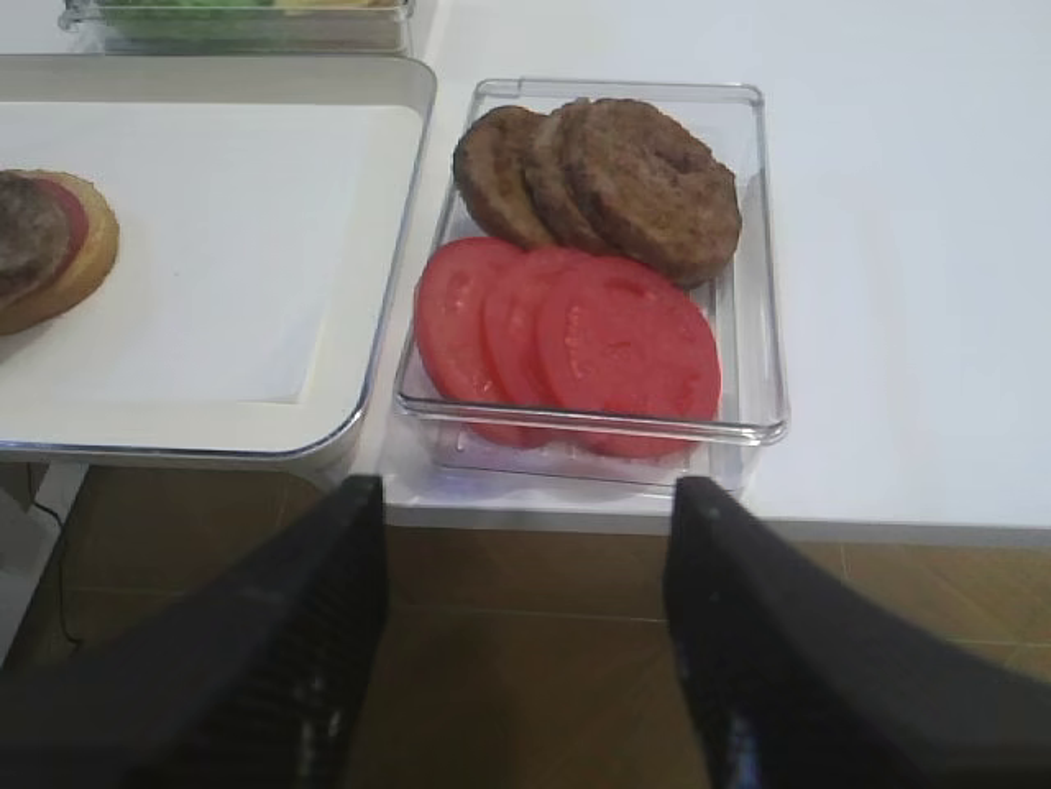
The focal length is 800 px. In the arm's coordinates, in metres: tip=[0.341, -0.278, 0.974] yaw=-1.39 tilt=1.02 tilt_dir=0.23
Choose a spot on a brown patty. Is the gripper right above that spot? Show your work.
Brown patty: at (486, 156)
Where the gripper would land: (563, 754)
Gap right in the image ~ -0.026 m
Gap up in the image ~ 0.219 m
Image right, in the arm's axes = (cos(yaw), sin(yaw)) = (cos(-1.39), sin(-1.39)) = (0.180, -0.984)
Image up, in the arm's axes = (-sin(yaw), cos(yaw)) = (0.984, 0.180)
Move = gap right * image right + gap up * image up = -0.026 * (0.180, -0.984) + 0.219 * (0.984, 0.180) = (0.211, 0.065) m
Target = tip + move = (0.341, -0.278) + (0.211, 0.065) = (0.552, -0.213) m
Length of the move = sqrt(0.211**2 + 0.065**2) = 0.221 m
Lined up (within 0.02 m)? 0.221 >= 0.02, so no
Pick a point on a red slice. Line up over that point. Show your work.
Red slice: at (626, 346)
Where the gripper would land: (563, 754)
Gap right in the image ~ 0.028 m
Gap up in the image ~ 0.139 m
Image right, in the arm's axes = (cos(yaw), sin(yaw)) = (cos(-1.39), sin(-1.39)) = (0.180, -0.984)
Image up, in the arm's axes = (-sin(yaw), cos(yaw)) = (0.984, 0.180)
Move = gap right * image right + gap up * image up = 0.028 * (0.180, -0.984) + 0.139 * (0.984, 0.180) = (0.142, -0.003) m
Target = tip + move = (0.341, -0.278) + (0.142, -0.003) = (0.483, -0.281) m
Length of the move = sqrt(0.142**2 + (-0.003)**2) = 0.142 m
Lined up already (within 0.02 m)? 0.142 >= 0.02, so no
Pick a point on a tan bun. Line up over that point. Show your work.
Tan bun: at (86, 272)
Where the gripper would land: (563, 754)
Gap right in the image ~ -0.210 m
Gap up in the image ~ 0.198 m
Image right, in the arm's axes = (cos(yaw), sin(yaw)) = (cos(-1.39), sin(-1.39)) = (0.180, -0.984)
Image up, in the arm's axes = (-sin(yaw), cos(yaw)) = (0.984, 0.180)
Move = gap right * image right + gap up * image up = -0.210 * (0.180, -0.984) + 0.198 * (0.984, 0.180) = (0.157, 0.242) m
Target = tip + move = (0.341, -0.278) + (0.157, 0.242) = (0.498, -0.036) m
Length of the move = sqrt(0.157**2 + 0.242**2) = 0.288 m
Lined up already (within 0.02 m)? 0.288 >= 0.02, so no
